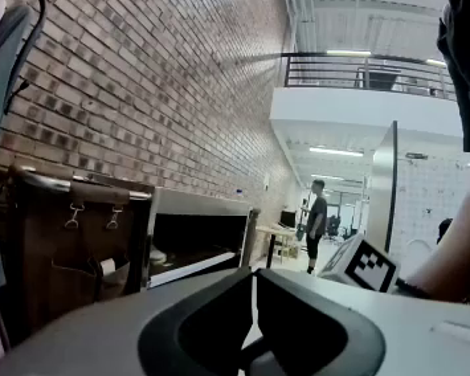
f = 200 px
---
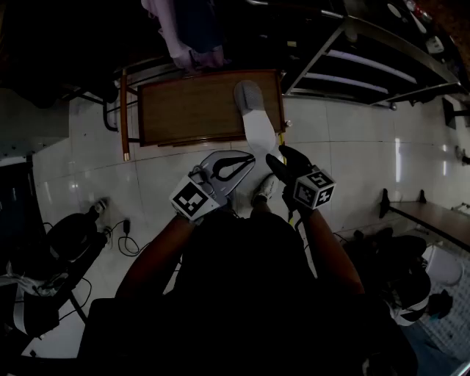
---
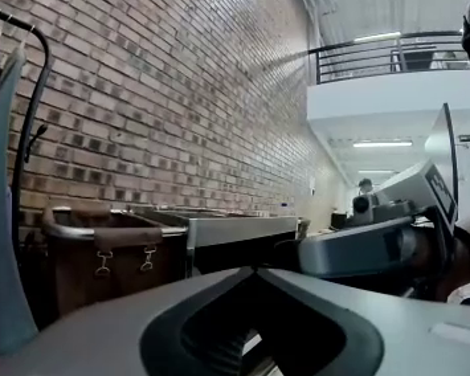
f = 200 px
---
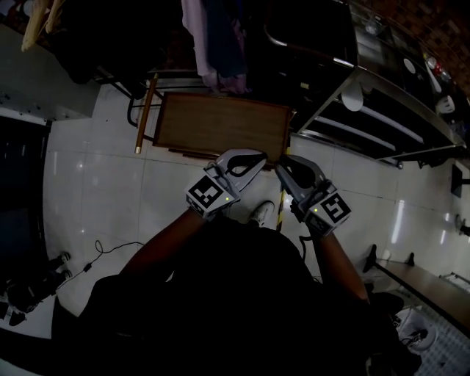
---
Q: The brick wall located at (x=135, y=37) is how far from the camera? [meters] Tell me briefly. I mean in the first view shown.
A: It's 0.82 m away.
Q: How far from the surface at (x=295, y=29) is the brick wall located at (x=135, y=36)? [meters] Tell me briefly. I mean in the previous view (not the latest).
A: Looks like 3.01 m.
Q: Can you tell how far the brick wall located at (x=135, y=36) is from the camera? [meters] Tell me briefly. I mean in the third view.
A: I'd say 0.77 m.
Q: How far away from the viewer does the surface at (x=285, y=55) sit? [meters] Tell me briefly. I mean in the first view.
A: Somewhere near 3.33 m.
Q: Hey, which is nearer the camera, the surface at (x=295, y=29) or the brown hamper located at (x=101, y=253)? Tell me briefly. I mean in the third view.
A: Pretty sure it's the brown hamper located at (x=101, y=253).
